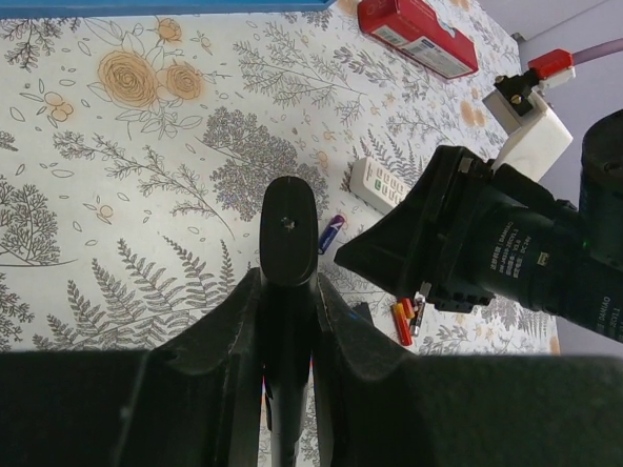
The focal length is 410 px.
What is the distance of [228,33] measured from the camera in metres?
0.332

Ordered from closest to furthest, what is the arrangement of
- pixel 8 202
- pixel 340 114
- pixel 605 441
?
1. pixel 605 441
2. pixel 8 202
3. pixel 340 114

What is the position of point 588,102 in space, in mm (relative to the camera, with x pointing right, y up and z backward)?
(505, 239, -766)

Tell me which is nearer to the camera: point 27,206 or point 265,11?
point 27,206

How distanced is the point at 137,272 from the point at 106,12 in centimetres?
17.2

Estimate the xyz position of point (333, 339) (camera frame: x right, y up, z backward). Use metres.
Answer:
(0.004, -0.022, -0.087)

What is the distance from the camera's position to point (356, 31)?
456 millimetres

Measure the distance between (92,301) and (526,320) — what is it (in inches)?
24.13

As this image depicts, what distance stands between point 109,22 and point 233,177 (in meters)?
0.131

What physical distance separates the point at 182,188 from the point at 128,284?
75 millimetres

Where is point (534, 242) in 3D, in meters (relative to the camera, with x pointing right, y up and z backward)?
(0.121, -0.005, -0.228)

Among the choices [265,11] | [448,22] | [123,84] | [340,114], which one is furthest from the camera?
[448,22]

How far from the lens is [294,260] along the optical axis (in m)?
0.094

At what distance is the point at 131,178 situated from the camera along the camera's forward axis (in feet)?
0.849

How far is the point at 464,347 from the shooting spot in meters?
0.500

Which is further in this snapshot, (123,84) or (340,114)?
(340,114)

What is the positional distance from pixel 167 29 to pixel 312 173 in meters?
0.161

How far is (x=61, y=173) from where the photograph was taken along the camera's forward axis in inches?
9.10

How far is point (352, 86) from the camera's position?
0.433 meters

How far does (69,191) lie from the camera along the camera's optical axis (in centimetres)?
23.3

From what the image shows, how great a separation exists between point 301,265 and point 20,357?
0.064 m

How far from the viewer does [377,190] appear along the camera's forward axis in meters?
0.401

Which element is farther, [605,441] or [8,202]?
[8,202]
